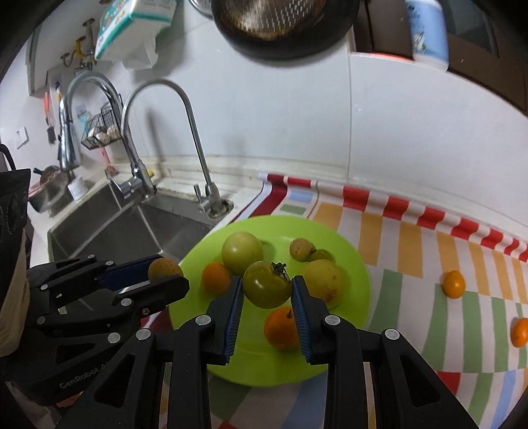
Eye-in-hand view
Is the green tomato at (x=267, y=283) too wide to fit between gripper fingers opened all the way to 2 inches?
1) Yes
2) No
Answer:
2
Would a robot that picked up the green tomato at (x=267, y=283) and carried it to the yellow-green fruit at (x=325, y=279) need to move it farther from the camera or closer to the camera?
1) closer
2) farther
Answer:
2
